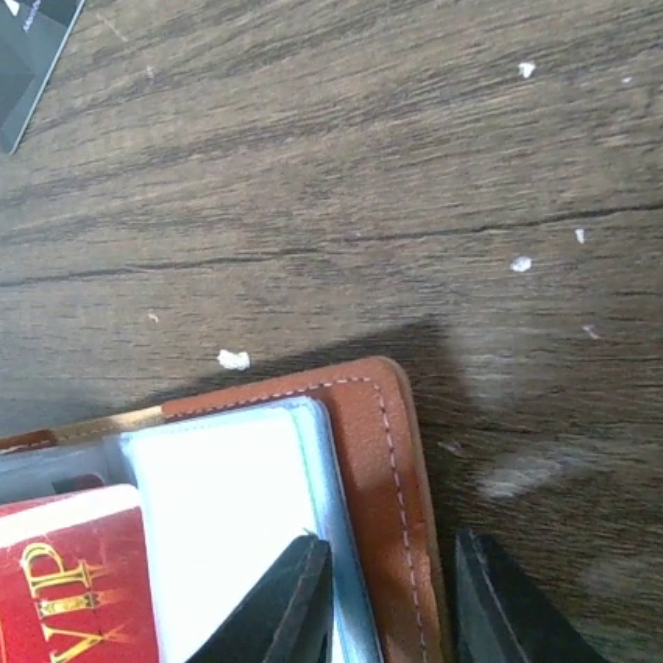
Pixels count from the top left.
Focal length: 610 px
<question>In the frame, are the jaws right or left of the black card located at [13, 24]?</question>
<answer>Right.</answer>
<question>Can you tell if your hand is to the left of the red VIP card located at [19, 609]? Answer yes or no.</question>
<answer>No.</answer>
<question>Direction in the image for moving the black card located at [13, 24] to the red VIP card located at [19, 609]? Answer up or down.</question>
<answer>Down.</answer>
